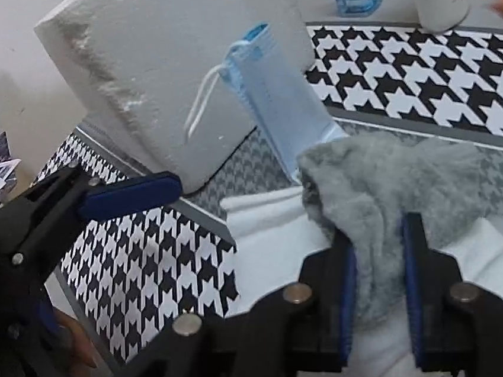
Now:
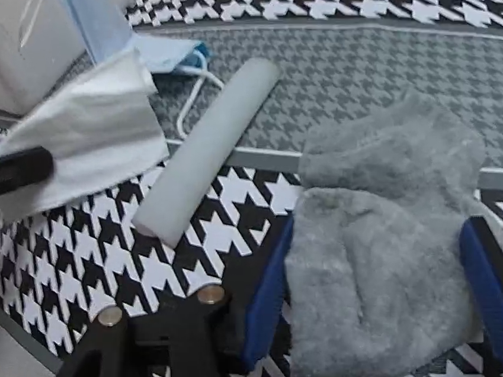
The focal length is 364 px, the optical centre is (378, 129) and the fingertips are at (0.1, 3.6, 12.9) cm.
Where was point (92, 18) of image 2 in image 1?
[279, 115]
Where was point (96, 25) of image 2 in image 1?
[284, 122]
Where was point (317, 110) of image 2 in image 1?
out of view
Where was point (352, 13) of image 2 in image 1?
out of view
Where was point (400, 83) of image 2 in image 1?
out of view
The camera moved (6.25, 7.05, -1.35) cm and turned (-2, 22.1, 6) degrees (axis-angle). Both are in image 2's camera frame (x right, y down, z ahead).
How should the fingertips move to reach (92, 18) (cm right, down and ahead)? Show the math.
Match in image 1: (279, 115)
Lens distortion: too large to triangulate
Depth ≈ 17.8 cm
Right of the camera ≈ -19.1 cm
Down from the camera ≈ -7.4 cm
Offset = (right, down, depth) − fingertips = (-19.1, -7.4, 17.8) − (0.1, 3.6, 12.9) = (-19.2, -11.0, 4.9) cm
If I closed now, would that point be between the fingertips? no
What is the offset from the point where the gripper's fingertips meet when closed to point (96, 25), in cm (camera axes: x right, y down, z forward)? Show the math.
Match in image 1: (284, 122)
Lens distortion: too large to triangulate
Depth ≈ 18.4 cm
Right of the camera ≈ -19.1 cm
Down from the camera ≈ -7.1 cm
Offset = (right, down, depth) − fingertips = (-19.1, -7.1, 18.4) − (0.1, 3.6, 12.9) = (-19.2, -10.7, 5.5) cm
If I closed now, would that point be between the fingertips? no
